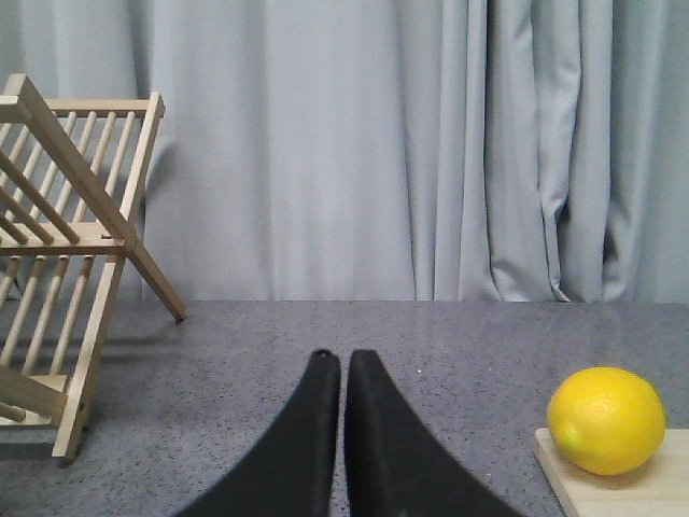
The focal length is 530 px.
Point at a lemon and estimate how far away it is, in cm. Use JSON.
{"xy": [606, 414], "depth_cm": 33.8}
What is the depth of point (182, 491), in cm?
37.2
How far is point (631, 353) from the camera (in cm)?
57.6
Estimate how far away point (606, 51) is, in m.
0.64
